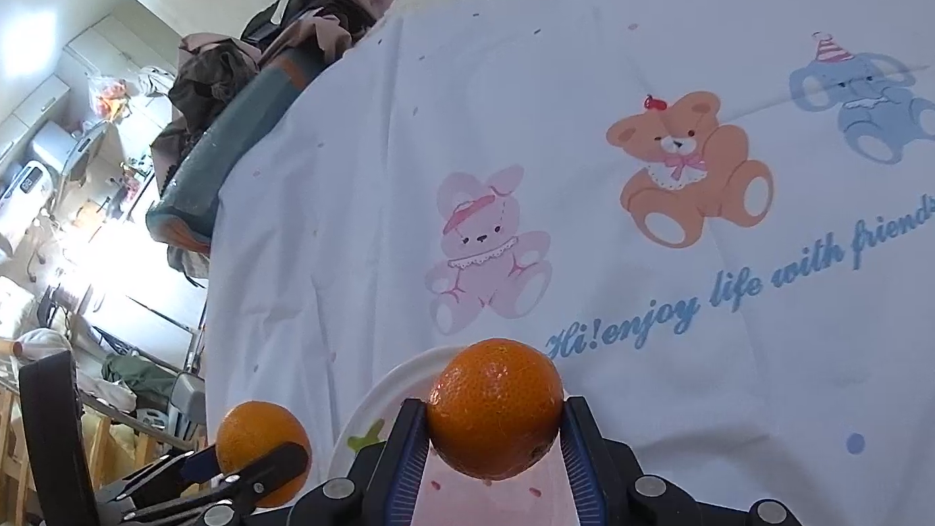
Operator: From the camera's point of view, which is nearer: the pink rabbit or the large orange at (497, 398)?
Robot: The closer one is the large orange.
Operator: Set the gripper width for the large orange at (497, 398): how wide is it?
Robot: It measures about 38 millimeters.
